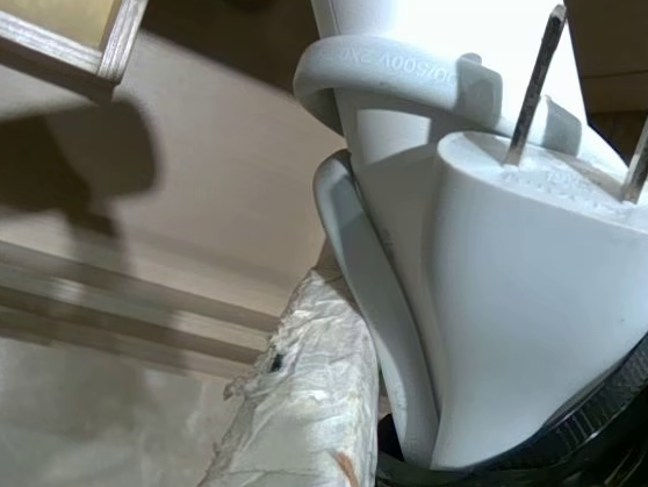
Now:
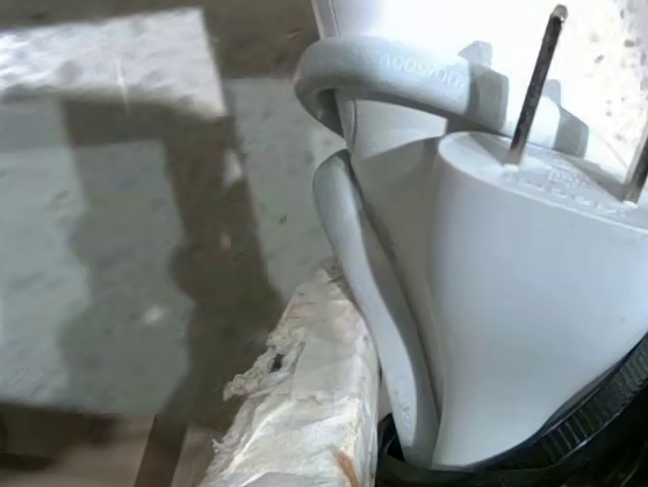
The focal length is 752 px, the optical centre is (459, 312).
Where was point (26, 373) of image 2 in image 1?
[234, 171]
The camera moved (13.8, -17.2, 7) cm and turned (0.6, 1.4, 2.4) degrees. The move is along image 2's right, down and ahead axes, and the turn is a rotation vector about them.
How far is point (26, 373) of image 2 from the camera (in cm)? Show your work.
Same point in image 1: (234, 171)
Lens distortion: small
Corrected for the turn = (234, 171) rotated by (-0.6, -1.4, -2.4) degrees = (209, 188)
Parallax in y = 188 - 373 = -185 px
Pixels from centre = 188 - 312 = -124 px
Depth = (focal length · move down - pixels from centre · move ahead) / parallax = (752 · (-17.2) - (-124) · 7) / (-185) = (-12934.4 - (-868)) / (-185) = -12066.4 / (-185) = 65.2 cm
